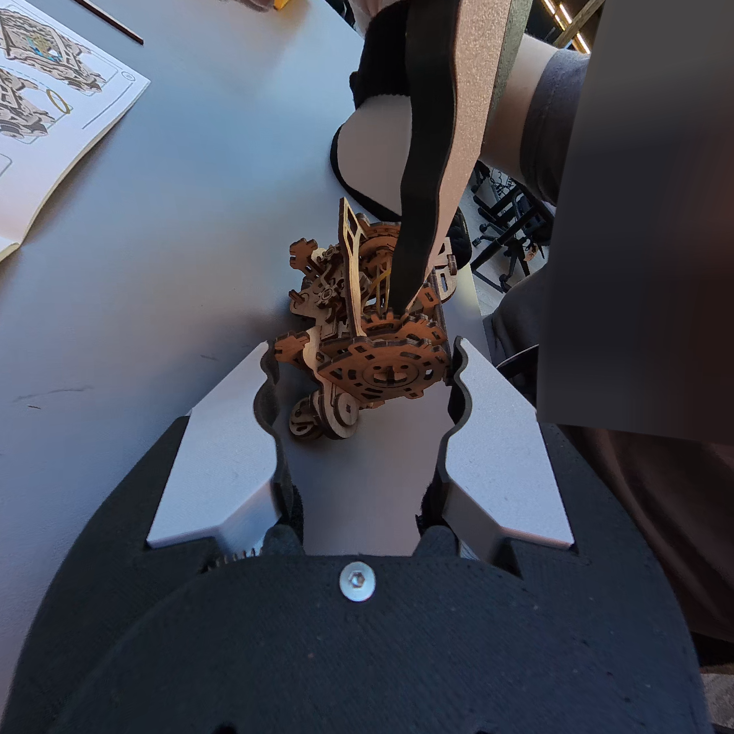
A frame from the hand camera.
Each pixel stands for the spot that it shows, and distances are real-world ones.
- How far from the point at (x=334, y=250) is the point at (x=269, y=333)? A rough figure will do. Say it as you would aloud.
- two inches
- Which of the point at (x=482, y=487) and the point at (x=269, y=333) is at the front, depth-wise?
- the point at (x=482, y=487)
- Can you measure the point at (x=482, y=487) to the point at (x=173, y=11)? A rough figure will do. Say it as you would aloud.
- fifteen inches
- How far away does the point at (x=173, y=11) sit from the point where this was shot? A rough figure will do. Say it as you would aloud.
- nine inches
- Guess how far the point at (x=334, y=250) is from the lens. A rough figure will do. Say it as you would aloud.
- six inches
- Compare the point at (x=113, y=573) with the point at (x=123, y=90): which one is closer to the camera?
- the point at (x=113, y=573)
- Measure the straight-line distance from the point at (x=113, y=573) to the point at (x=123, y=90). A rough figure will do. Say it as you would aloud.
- ten inches
